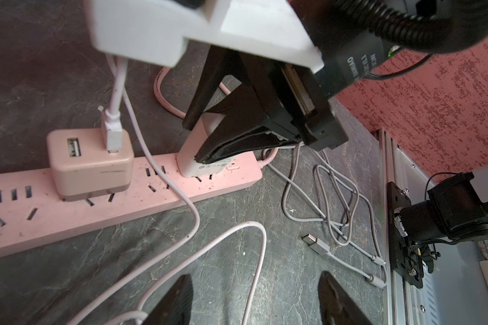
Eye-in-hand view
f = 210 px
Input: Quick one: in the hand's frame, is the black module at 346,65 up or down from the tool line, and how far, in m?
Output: 0.081 m up
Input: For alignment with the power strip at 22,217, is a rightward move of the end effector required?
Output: no
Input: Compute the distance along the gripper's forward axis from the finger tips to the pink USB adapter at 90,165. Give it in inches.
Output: 1.8 in
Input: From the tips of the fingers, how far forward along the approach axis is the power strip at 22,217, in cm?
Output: 3.9 cm
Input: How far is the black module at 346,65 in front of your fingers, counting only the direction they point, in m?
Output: 0.057 m
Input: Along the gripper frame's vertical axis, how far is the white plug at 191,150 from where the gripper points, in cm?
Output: 2.0 cm up
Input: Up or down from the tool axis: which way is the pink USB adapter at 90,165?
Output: up
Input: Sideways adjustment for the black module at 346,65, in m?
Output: 0.048 m to the right
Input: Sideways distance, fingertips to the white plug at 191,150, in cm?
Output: 5.2 cm to the left
